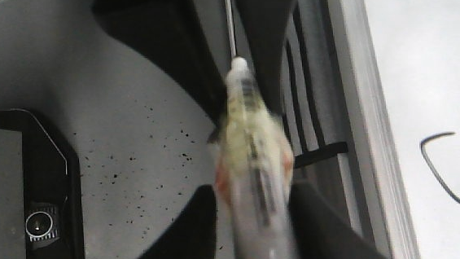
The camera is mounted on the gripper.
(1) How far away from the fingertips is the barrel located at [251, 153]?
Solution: 0.019 m.
